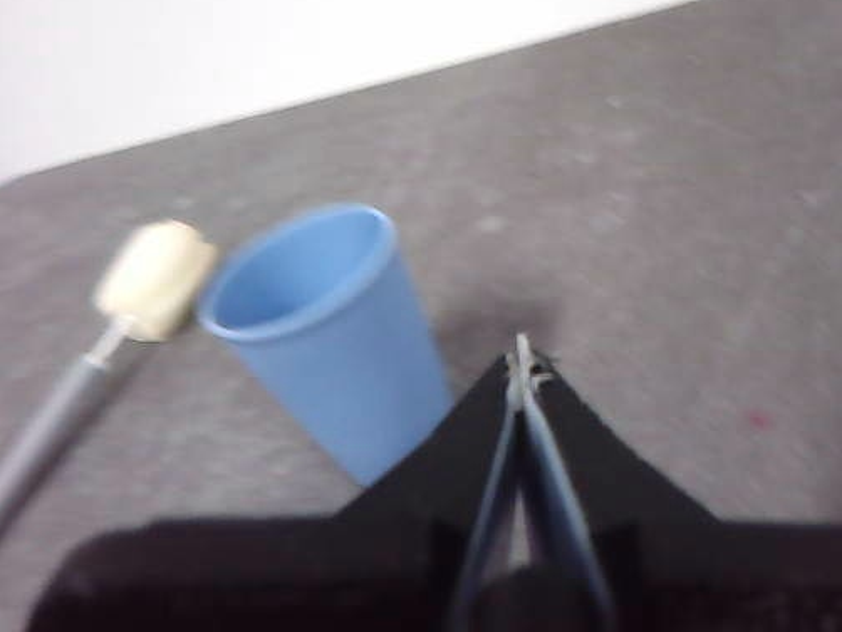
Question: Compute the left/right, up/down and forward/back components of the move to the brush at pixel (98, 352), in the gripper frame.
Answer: left 0.265 m, down 0.174 m and forward 0.302 m

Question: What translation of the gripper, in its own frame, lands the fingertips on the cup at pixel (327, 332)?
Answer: left 0.072 m, down 0.066 m and forward 0.133 m

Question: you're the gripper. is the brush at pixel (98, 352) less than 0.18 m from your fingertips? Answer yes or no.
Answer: no

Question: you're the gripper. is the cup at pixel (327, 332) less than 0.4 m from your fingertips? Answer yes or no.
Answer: yes

